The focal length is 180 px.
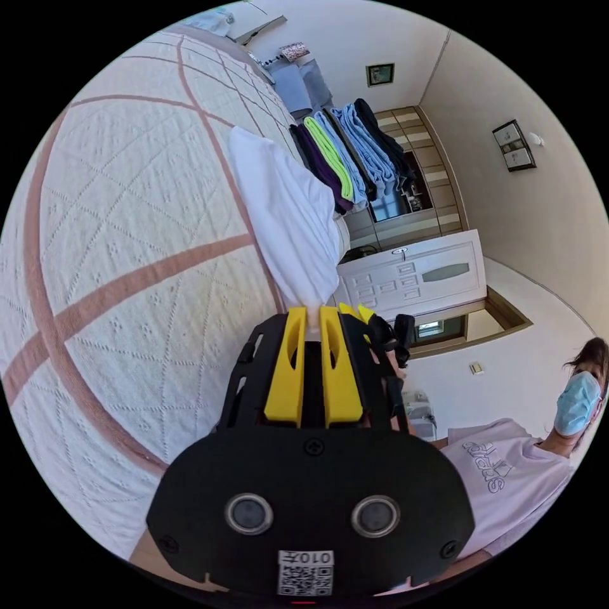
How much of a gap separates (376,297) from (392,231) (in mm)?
1546

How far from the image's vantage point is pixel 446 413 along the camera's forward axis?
0.677 metres

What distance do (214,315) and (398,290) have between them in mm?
1999

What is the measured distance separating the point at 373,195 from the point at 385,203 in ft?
8.714

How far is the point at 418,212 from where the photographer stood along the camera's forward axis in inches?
94.14

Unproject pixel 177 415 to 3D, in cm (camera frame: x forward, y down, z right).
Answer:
(6.7, 5.5, -6.7)

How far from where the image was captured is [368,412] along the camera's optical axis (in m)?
0.060

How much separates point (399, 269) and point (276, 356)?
1954mm

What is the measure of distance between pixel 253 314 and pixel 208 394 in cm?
7.0

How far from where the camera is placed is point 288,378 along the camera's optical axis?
7.5 centimetres

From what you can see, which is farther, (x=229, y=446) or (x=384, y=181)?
(x=384, y=181)

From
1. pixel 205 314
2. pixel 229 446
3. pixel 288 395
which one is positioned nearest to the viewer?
pixel 229 446

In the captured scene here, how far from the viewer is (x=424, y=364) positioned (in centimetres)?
109.6

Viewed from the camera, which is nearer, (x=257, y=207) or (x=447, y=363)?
(x=257, y=207)

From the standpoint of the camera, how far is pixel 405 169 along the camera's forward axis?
1.253 feet

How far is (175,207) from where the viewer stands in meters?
0.080

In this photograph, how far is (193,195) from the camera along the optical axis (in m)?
0.092

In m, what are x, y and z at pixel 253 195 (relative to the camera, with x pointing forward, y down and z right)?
(0.147, -0.112, -0.052)

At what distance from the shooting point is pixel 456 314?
1.679 m

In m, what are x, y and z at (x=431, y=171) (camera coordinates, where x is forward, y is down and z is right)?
(1.971, -2.328, 2.093)

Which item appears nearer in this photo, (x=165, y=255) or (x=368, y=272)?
(x=165, y=255)

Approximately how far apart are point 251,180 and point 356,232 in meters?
3.023

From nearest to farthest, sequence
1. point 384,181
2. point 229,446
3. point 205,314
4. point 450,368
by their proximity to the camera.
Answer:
point 229,446
point 205,314
point 384,181
point 450,368
